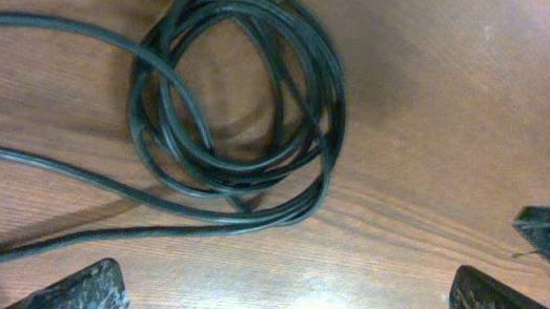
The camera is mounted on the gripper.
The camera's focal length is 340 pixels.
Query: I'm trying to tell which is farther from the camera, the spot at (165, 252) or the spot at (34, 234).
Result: spot at (165, 252)
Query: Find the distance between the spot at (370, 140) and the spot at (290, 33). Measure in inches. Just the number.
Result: 4.2
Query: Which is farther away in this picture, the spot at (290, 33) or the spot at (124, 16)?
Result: spot at (290, 33)
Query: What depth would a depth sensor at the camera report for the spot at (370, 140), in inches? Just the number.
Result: 10.5
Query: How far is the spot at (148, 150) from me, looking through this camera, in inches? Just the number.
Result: 7.6
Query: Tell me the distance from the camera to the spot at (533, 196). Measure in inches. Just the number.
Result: 15.5
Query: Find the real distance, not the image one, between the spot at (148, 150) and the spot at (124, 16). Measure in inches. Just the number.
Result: 2.8
